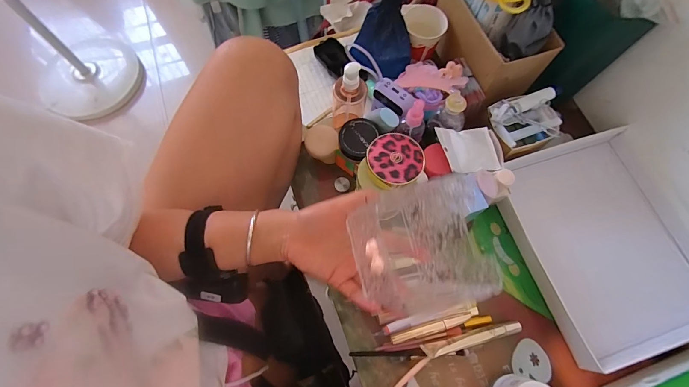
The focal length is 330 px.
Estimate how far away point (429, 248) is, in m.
0.28
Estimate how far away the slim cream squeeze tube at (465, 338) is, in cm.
45.7
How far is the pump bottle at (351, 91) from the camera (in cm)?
50.7
